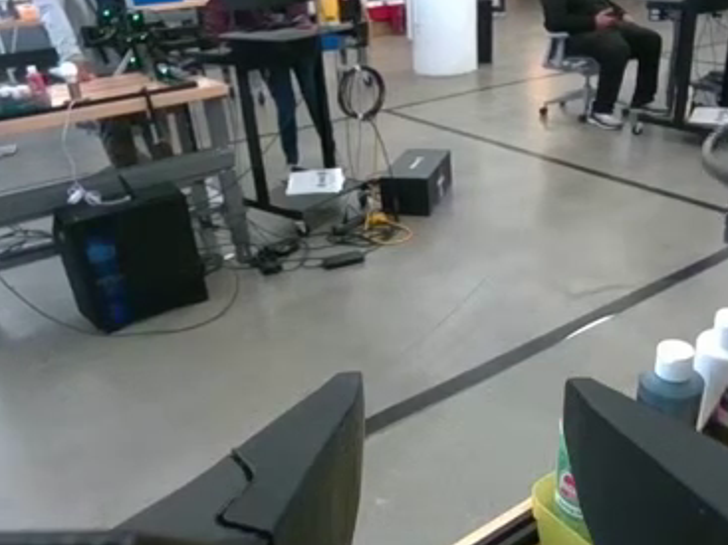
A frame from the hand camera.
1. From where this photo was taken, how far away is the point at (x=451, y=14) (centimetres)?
413 cm
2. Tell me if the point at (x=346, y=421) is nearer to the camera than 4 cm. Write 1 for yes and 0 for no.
0
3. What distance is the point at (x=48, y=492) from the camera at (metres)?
1.62 m
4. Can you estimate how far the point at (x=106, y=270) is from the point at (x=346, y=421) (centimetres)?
218 cm
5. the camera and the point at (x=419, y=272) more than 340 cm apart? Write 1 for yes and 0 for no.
0
